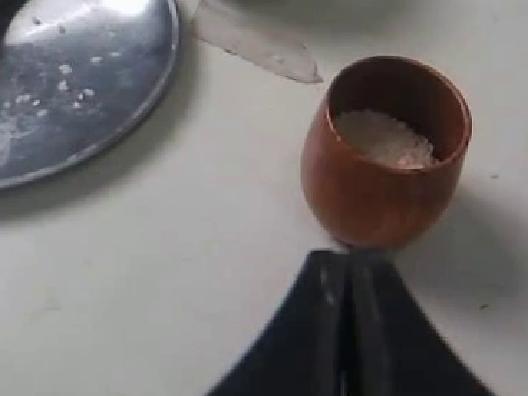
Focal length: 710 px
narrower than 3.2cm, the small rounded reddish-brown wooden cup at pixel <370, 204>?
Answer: no
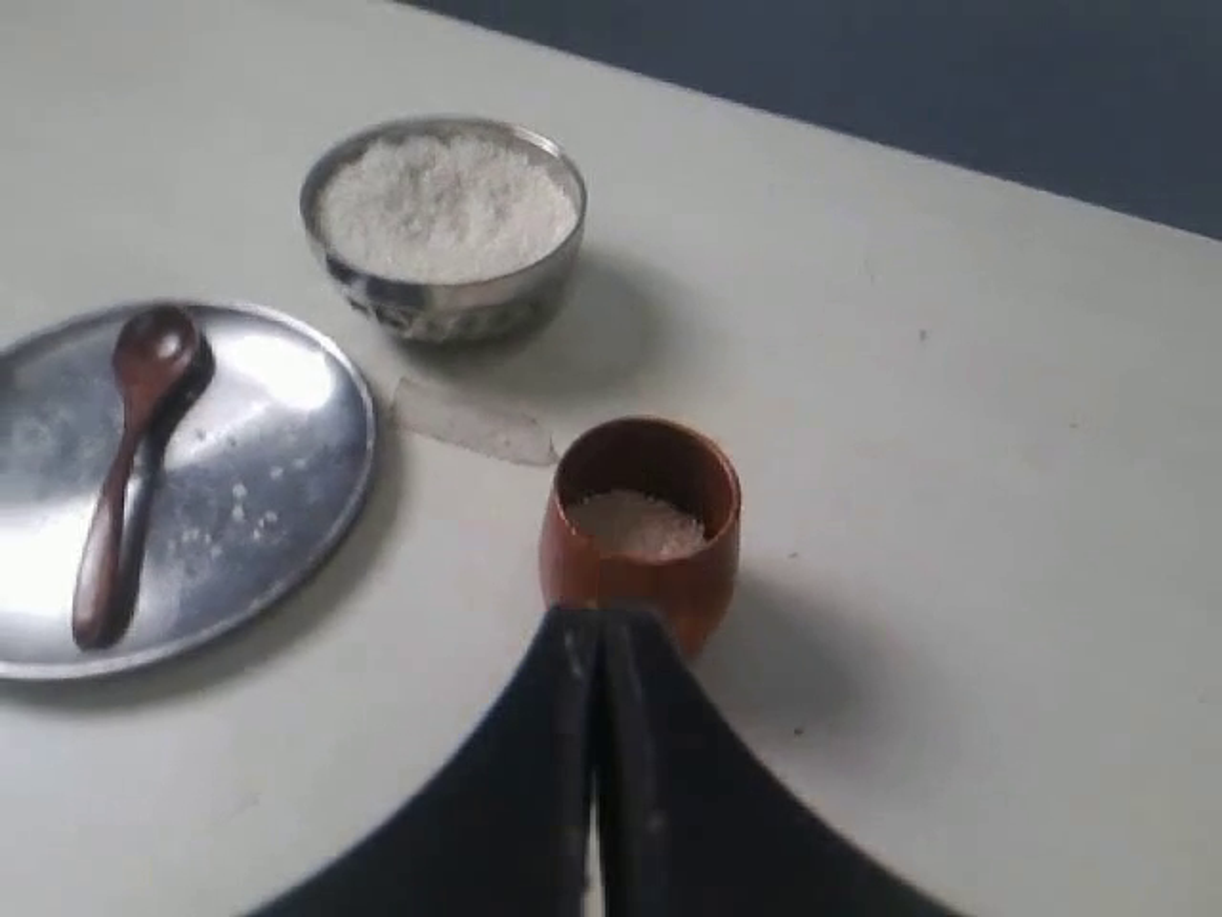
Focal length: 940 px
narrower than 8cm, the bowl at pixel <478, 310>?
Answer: no
